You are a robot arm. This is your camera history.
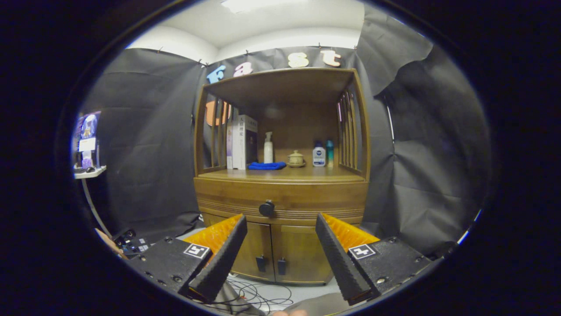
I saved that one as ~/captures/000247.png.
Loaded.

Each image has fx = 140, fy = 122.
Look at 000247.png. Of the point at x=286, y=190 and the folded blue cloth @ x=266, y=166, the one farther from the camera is the folded blue cloth @ x=266, y=166.
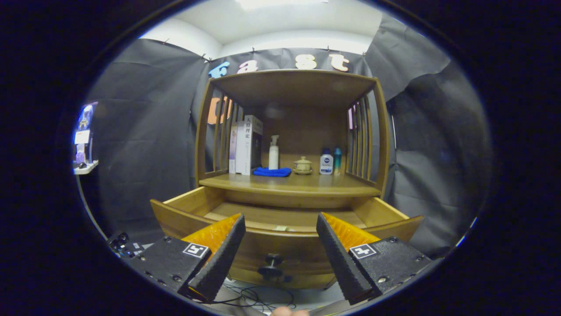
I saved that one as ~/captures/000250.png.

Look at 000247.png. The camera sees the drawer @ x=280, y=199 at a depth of 37 centimeters.
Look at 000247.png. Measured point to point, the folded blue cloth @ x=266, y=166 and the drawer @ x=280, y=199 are 25 centimeters apart.
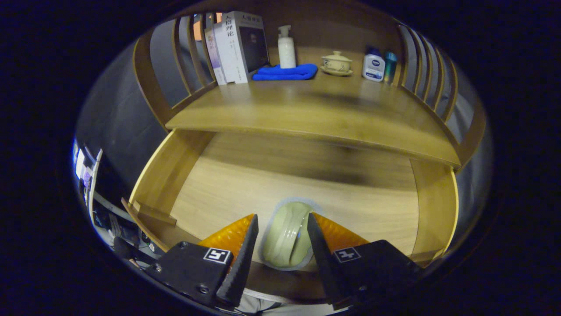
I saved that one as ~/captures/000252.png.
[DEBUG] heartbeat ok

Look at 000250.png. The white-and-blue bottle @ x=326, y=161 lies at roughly 63 centimeters from the camera.
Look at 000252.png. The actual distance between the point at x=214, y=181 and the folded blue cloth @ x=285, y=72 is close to 30 centimeters.
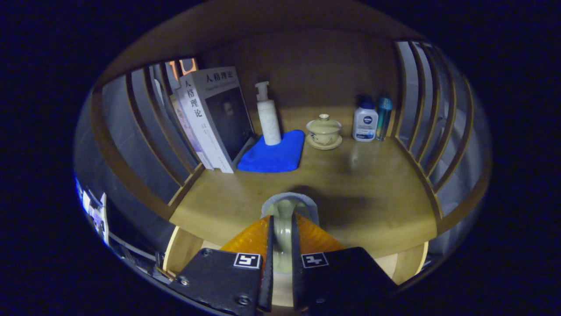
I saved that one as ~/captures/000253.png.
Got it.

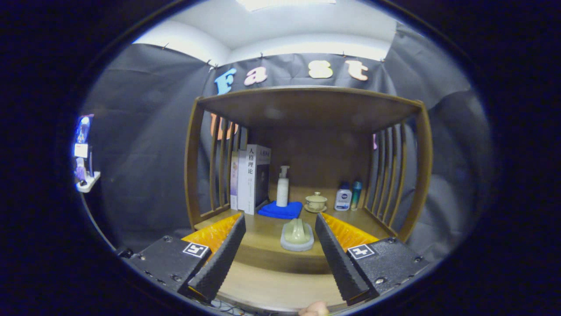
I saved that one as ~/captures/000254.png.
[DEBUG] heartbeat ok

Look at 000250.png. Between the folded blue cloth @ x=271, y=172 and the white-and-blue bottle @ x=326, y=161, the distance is 26 centimeters.
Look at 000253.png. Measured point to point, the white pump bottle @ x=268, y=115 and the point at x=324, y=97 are 15 centimeters apart.
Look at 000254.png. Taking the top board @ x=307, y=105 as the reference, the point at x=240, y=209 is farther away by 13 centimeters.
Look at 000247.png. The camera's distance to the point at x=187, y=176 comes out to 114 centimeters.
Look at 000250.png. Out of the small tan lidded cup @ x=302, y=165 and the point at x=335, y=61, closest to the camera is the small tan lidded cup @ x=302, y=165.
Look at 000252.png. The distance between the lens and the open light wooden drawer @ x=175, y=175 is 23 centimeters.
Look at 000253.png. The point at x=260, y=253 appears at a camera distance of 7 centimeters.
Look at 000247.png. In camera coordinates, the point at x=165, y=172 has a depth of 90 centimeters.
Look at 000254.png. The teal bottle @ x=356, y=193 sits 49 centimeters from the camera.
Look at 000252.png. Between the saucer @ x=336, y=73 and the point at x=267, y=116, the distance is 26 centimeters.
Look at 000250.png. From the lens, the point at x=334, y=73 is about 31 centimeters away.
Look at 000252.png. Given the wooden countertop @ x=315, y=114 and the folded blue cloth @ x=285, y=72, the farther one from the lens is the folded blue cloth.
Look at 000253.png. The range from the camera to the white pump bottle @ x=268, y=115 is 31 centimeters.
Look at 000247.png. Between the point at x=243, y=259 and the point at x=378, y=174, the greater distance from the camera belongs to the point at x=378, y=174.
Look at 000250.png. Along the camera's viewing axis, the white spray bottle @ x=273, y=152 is 64 centimeters out.
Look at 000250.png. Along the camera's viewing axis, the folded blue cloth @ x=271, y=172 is 55 centimeters out.
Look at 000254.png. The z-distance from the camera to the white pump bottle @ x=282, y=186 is 53 centimeters.
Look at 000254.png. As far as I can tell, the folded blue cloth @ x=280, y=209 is 46 centimeters from the camera.
